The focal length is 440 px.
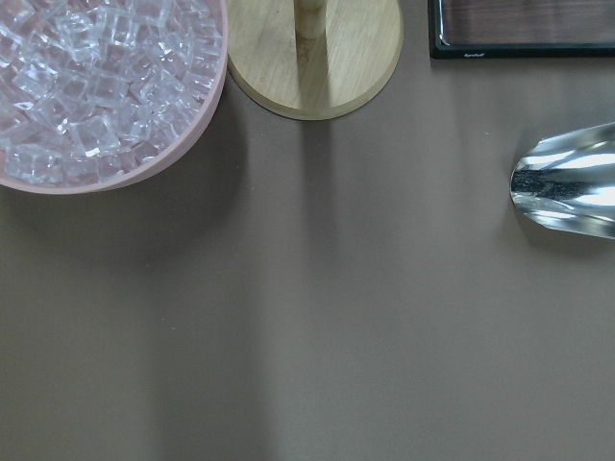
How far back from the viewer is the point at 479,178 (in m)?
0.369

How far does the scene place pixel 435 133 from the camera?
0.371m

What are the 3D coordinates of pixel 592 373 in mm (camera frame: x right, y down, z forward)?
(230, 117, 359)

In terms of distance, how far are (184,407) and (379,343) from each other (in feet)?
0.533

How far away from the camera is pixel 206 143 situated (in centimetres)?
36.7

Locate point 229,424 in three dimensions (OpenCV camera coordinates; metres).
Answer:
(-0.063, 0.154, 0.352)

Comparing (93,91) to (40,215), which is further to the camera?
(40,215)

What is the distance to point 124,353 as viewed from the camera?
0.354m

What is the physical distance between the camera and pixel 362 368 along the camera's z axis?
0.356m

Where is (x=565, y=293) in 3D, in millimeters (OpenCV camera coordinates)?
(210, 53, 363)

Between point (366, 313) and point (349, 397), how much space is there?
68 millimetres

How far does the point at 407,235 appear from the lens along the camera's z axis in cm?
36.5

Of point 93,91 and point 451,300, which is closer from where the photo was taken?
point 93,91

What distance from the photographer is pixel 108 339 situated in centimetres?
35.4

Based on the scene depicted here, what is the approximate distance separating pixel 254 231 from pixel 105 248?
0.121 m

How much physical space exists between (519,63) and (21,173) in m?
0.388

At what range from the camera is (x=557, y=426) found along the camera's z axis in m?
0.355

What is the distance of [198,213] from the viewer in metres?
0.363

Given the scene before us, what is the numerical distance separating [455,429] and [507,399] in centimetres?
4.9

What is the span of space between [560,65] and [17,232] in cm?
47.2
